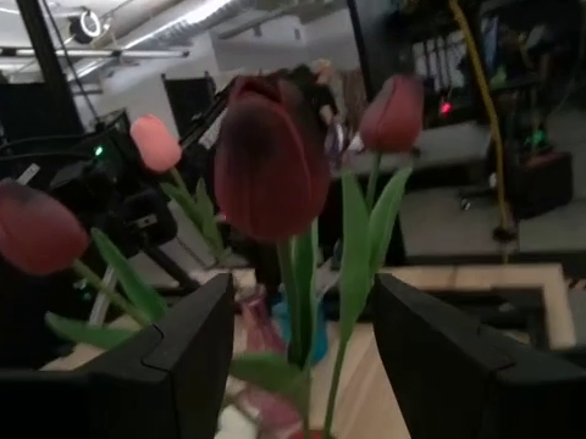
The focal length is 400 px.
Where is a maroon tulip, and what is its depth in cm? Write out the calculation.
Position in the image: (38, 235)
Endpoints: (3, 255), (56, 202)
Size in pixels = √((56 - 3)² + (255 - 202)²) = 75 px
Actual size ≈ 3.0 cm
Depth = focal length · actual size / size in pixels = 400 · 3.0 / 75 = 16.0 cm
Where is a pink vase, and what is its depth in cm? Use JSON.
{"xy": [280, 416], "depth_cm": 41.2}
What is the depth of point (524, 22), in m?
3.159
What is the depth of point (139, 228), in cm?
44.5
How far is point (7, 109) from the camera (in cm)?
213.5
